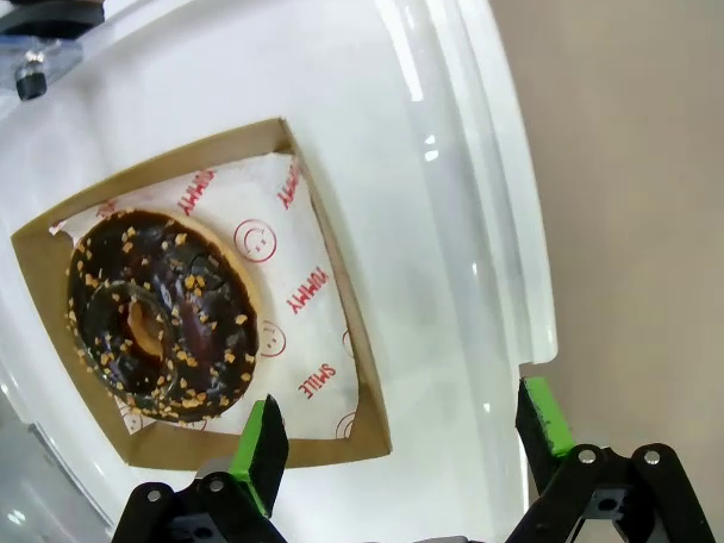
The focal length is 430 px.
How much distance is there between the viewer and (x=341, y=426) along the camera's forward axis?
176mm

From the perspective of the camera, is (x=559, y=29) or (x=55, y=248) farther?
(x=55, y=248)

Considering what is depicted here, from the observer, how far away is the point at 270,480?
0.121 meters

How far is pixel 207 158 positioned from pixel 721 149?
21.7 cm

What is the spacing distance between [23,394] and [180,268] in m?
0.186

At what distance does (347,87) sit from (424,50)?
0.097ft

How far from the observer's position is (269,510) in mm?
112

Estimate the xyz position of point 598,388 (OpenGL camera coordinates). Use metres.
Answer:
(0.116, -0.057, -0.185)

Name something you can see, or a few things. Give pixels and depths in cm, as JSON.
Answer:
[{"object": "table", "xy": [648, 220], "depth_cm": 15.5}, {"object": "chocolate donut", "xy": [161, 317], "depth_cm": 14.4}, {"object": "box", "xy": [328, 450], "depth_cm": 16.8}]

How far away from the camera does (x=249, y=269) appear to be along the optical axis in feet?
0.543

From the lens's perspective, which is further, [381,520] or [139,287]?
[381,520]

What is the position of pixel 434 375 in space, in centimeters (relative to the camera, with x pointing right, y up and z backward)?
(3.1, -4.4, -17.9)

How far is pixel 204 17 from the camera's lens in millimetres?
127

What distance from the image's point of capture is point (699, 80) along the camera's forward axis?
0.431ft

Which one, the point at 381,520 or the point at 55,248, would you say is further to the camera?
the point at 381,520

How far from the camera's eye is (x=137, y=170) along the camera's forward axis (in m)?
0.141

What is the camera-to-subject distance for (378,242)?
0.523 feet

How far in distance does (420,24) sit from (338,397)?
153 millimetres
